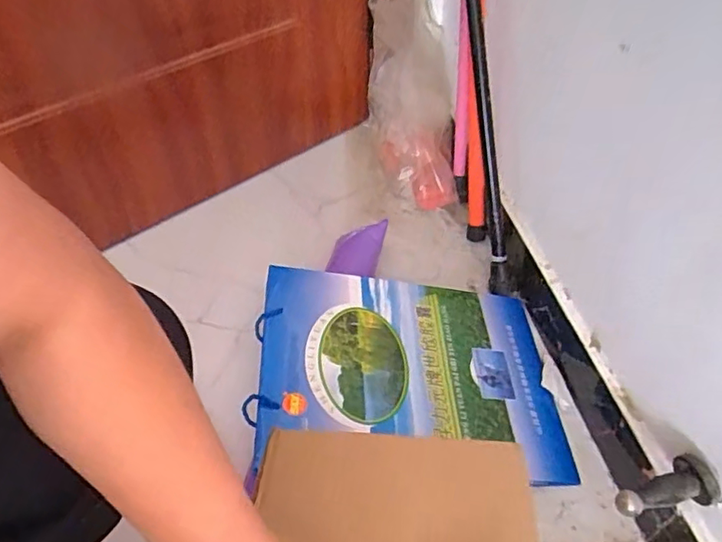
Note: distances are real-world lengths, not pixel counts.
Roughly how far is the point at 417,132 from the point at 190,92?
36.2 centimetres

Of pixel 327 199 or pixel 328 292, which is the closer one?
pixel 328 292

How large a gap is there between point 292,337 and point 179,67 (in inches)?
16.73

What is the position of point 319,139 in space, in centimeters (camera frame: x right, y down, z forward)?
(-8.4, -26.7, 114.2)

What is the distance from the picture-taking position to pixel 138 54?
763mm

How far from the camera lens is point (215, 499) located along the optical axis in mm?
323

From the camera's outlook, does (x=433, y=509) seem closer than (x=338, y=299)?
Yes

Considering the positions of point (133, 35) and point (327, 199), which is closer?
point (133, 35)

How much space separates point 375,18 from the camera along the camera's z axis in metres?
0.927

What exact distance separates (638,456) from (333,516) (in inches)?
13.03

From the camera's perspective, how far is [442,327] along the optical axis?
71.8 centimetres

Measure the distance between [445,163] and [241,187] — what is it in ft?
1.138

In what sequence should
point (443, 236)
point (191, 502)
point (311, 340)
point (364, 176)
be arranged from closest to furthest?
point (191, 502) < point (311, 340) < point (443, 236) < point (364, 176)

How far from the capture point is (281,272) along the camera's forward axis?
0.719m

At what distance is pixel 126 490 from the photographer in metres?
0.311

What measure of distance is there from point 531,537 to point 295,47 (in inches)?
35.78

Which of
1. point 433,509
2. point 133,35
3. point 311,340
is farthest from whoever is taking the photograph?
point 133,35

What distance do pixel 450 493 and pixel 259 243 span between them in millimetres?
535

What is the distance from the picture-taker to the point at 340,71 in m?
1.083

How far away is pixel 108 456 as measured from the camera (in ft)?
0.994

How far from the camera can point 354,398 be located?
626 mm

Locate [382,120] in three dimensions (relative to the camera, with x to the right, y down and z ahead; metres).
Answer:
(0.037, -0.261, 0.984)

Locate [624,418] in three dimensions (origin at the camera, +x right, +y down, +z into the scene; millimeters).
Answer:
(265, 147, 587)
